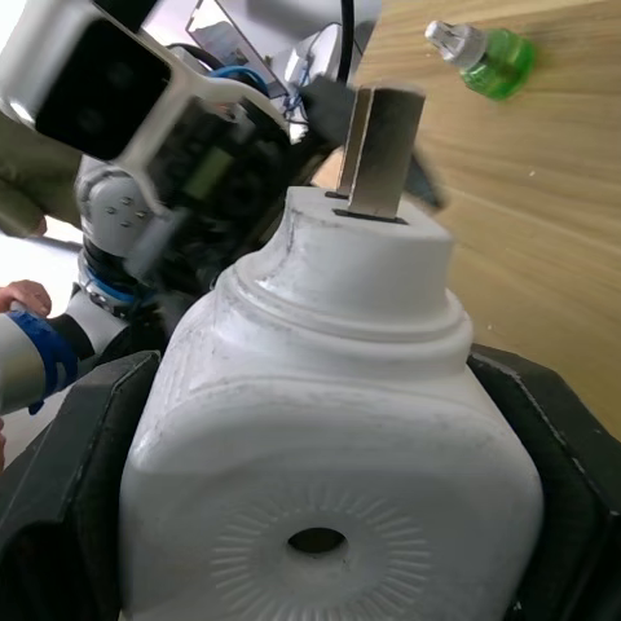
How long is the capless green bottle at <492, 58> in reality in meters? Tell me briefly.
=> Around 0.078 metres long.
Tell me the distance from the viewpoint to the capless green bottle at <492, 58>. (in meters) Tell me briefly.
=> It's 0.345 metres away.
